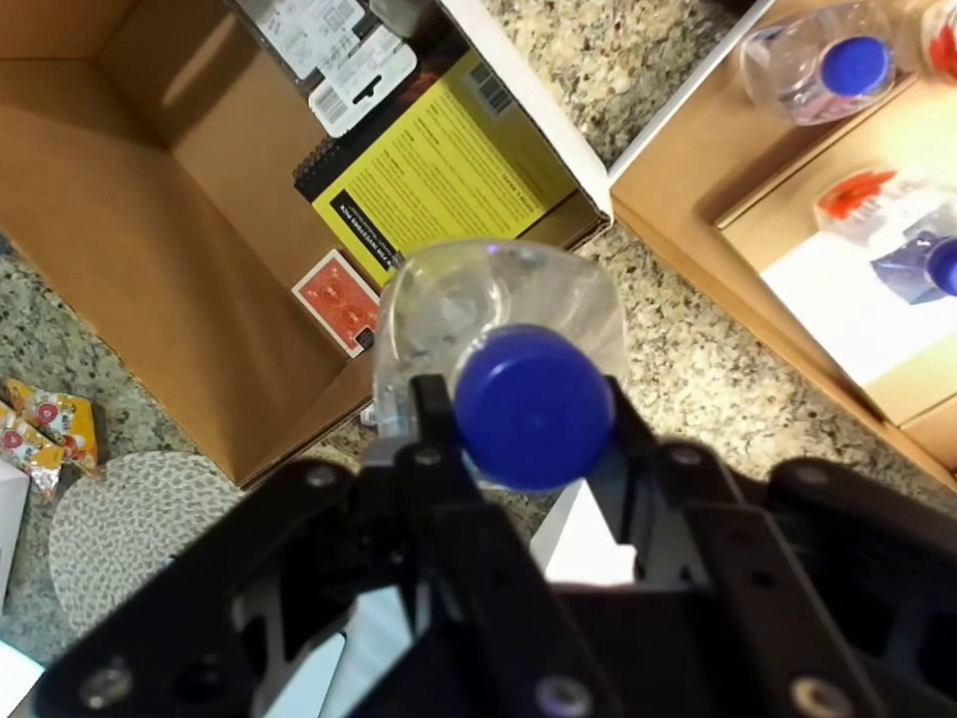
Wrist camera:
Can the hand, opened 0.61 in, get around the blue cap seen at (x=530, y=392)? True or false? False.
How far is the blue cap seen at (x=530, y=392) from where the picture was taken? Roughly 5.8 in.
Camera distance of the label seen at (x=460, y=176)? Roughly 23.9 in.
